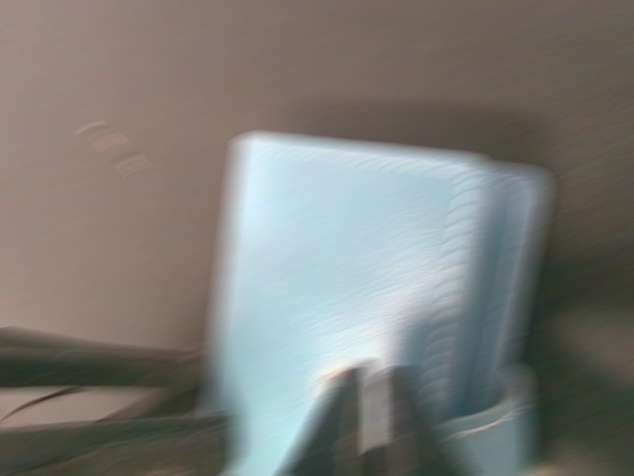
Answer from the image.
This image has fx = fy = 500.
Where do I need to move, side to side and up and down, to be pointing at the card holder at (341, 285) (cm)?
left: 0.7 cm; up: 0.9 cm
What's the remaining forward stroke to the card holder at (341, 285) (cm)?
2.4 cm
